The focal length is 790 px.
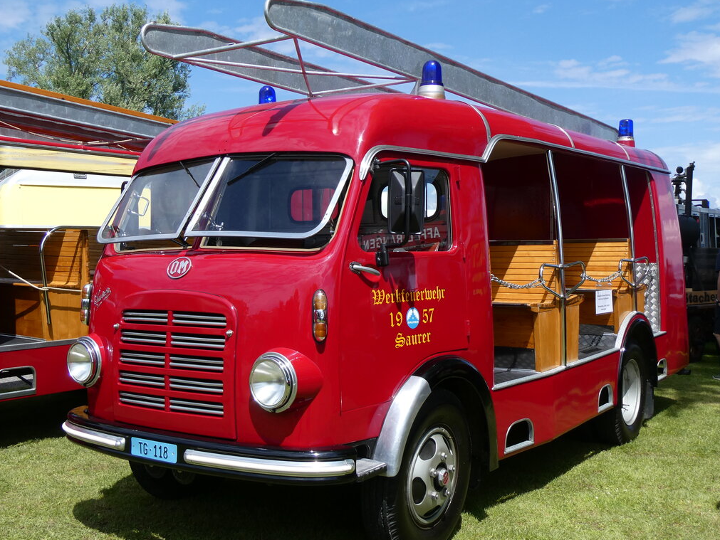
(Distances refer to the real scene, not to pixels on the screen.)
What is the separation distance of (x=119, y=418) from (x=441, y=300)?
1.98m

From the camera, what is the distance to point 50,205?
28.4 ft

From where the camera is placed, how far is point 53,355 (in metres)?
7.14

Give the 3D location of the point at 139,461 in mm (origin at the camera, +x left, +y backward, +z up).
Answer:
(1177, -4166, -1025)

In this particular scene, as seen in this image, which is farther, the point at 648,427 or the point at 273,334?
the point at 648,427

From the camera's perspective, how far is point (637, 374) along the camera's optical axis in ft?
24.4

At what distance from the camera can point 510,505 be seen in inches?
211

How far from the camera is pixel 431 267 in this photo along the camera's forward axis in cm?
460

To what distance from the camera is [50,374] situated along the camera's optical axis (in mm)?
7114

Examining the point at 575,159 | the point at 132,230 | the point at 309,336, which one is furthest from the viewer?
the point at 575,159

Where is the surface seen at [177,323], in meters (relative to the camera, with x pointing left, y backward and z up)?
(0.98, -4.19, -0.29)

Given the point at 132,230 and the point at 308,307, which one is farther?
the point at 132,230

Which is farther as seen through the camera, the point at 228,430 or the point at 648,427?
the point at 648,427

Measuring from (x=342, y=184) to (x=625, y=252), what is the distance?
4.22m

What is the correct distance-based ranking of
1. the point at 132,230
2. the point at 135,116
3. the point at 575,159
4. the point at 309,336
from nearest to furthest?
the point at 309,336 → the point at 132,230 → the point at 575,159 → the point at 135,116

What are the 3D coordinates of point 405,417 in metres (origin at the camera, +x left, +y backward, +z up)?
(-0.24, -4.10, -0.77)

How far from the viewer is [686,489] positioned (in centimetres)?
568

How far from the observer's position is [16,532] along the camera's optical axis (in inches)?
187

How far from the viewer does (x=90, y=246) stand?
7.77 metres

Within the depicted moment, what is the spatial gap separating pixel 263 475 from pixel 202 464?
0.35 metres

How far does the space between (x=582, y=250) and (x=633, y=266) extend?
49cm

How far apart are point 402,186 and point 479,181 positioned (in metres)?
1.05

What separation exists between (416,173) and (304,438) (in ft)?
5.13
